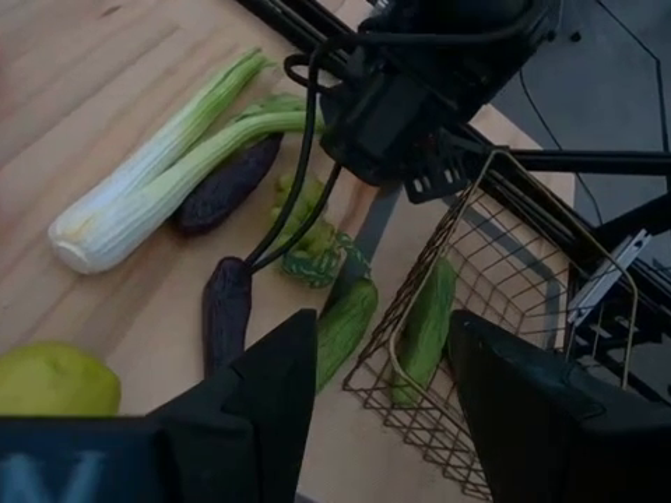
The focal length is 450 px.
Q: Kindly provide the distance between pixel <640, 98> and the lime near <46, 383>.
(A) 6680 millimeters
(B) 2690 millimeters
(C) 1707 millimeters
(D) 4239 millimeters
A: (D)
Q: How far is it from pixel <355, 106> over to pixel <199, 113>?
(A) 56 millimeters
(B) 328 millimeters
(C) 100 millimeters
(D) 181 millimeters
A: (D)
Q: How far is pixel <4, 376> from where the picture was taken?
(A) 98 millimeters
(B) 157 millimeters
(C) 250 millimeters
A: (C)
